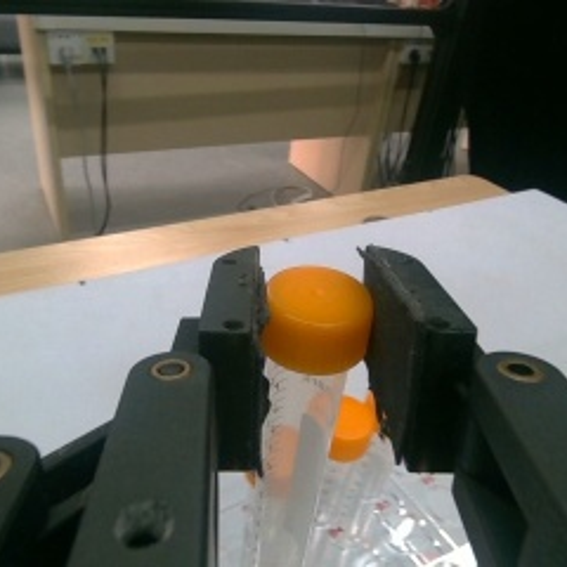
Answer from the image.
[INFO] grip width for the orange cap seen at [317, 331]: 2 centimetres
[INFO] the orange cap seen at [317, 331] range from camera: 9 centimetres
